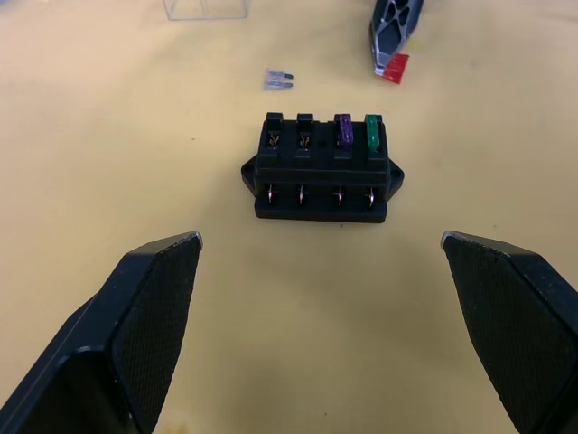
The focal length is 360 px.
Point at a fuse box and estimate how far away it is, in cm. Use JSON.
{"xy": [322, 168], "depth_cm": 16.1}
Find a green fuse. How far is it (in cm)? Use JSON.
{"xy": [370, 133], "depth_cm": 16.2}
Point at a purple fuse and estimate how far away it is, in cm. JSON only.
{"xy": [343, 133], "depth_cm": 16.1}
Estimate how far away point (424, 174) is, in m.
0.193
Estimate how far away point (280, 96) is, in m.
0.230
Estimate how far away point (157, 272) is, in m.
0.071
